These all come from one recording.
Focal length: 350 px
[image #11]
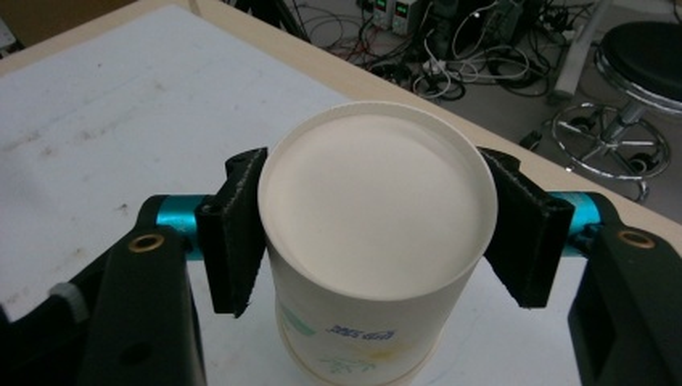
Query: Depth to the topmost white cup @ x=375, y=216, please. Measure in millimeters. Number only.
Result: 87
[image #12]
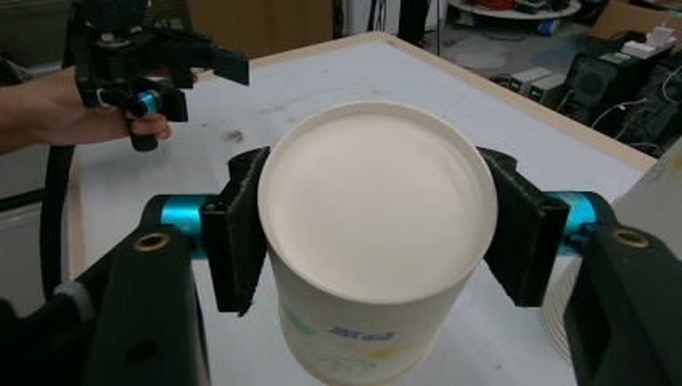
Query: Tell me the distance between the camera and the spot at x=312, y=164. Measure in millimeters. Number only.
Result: 96
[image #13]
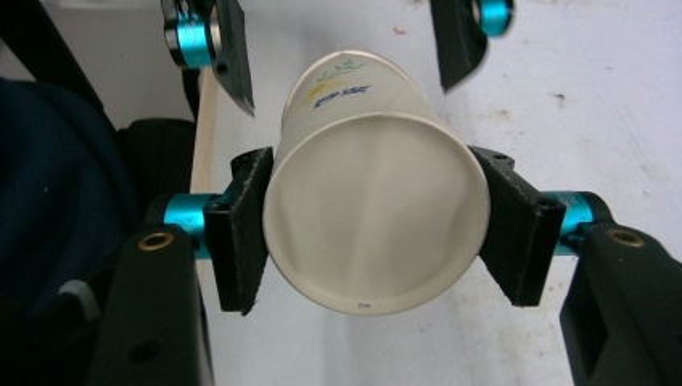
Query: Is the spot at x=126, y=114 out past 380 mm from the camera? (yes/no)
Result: Yes.
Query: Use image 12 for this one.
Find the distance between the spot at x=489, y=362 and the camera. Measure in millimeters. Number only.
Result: 224
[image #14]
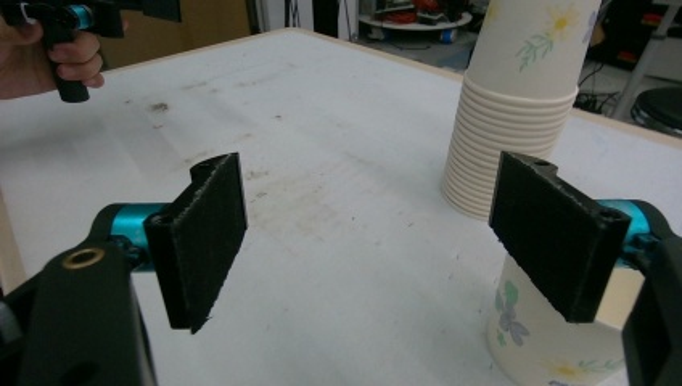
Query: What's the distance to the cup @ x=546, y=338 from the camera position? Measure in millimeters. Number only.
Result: 147
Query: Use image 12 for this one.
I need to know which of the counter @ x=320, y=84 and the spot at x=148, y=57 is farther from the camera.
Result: counter @ x=320, y=84
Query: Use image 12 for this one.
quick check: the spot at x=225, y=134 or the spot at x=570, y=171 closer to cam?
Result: spot at x=570, y=171
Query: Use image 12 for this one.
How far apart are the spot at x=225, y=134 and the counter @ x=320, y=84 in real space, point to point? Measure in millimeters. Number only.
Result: 172
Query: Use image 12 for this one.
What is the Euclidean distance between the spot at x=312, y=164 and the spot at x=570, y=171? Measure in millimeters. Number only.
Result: 365
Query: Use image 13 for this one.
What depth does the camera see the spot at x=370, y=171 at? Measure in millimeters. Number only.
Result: 82
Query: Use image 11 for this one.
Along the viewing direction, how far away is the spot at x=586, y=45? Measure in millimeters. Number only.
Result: 1439
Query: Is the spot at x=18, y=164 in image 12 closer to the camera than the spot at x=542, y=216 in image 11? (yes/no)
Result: No.
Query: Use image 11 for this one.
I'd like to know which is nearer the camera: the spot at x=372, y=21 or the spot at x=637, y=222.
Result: spot at x=637, y=222
